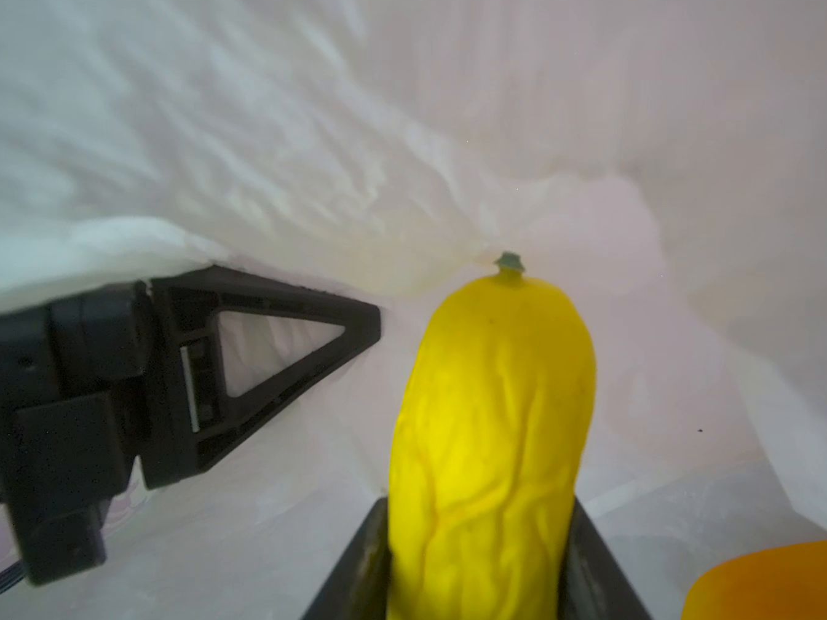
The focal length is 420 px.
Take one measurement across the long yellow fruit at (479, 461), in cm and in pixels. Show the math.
Actual span ≈ 3.4 cm
Endpoints: (392, 446), (576, 479)
Span in the image = √((576 - 392)² + (479 - 446)²) = 187 px
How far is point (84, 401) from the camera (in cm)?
9.7
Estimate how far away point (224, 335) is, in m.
0.147
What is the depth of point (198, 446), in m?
0.139
